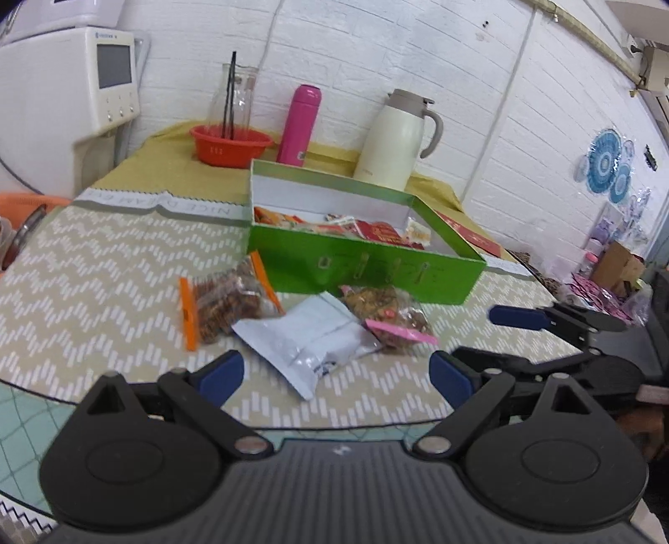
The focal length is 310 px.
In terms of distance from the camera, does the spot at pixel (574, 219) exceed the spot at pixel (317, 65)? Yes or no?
yes

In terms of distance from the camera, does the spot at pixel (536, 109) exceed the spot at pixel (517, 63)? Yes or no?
yes

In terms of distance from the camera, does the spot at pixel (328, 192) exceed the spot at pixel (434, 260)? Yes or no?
yes

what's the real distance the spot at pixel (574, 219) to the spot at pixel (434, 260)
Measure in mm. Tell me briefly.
The distance is about 1214 millimetres.

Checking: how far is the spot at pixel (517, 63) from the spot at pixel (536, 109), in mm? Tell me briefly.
The distance is about 176 millimetres.

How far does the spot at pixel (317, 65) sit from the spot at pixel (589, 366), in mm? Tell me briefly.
approx 764 millimetres

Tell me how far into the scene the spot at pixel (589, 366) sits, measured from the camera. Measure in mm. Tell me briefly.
141 millimetres.

